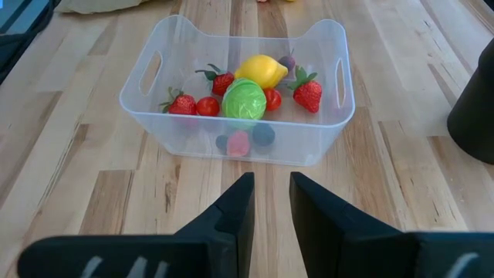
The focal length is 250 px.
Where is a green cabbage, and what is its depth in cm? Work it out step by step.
Location: (243, 100)
Edges: (223, 96), (266, 100)
Size in pixels = sqrt((266 - 223)^2 + (100 - 96)^2) = 43 px
Real size ≈ 4.5 cm
Depth = focal length * real size / size in pixels = 250 * 4.5 / 43 = 26.2 cm
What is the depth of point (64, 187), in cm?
25.8
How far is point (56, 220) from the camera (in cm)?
24.0
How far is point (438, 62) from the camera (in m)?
0.336
